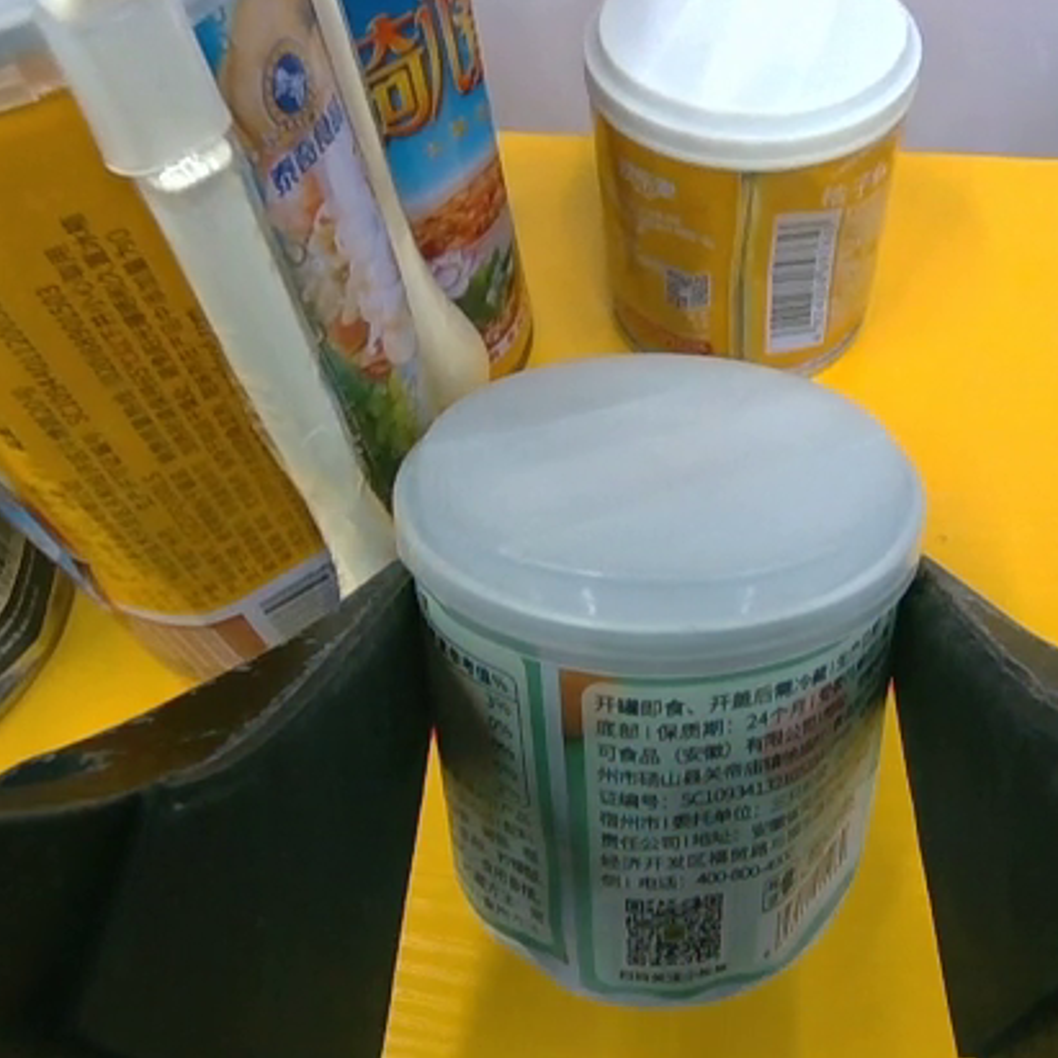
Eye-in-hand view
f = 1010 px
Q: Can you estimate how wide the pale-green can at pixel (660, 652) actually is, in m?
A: 0.056 m
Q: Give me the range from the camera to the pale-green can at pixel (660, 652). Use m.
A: 0.104 m
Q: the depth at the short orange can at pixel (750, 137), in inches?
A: 7.1 in
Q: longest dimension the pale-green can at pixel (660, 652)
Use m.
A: 0.089 m
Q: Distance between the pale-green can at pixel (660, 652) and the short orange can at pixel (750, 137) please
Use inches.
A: 4.3 in
